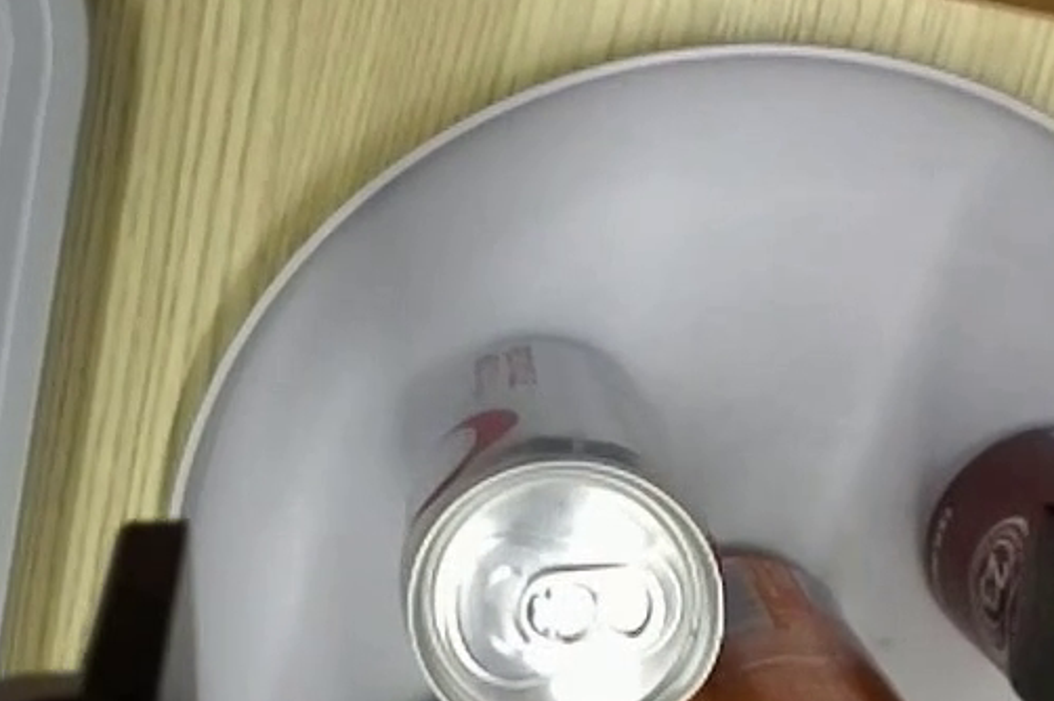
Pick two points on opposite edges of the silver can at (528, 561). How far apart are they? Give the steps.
True size: about 5.1 cm
Endpoints: (408, 622), (665, 493)
Size in the image = sqrt((665 - 408)^2 + (622 - 493)^2) = 288 px
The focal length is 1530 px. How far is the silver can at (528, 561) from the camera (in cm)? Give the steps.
Depth = focal length * true size / size in the image = 1530 * 5.1 / 288 = 27.1 cm
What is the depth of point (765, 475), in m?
0.366
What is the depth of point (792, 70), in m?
0.338
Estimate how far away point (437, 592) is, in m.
0.271
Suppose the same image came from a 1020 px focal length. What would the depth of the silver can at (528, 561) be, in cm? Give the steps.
Depth = focal length * true size / size in the image = 1020 * 5.1 / 288 = 18.1 cm
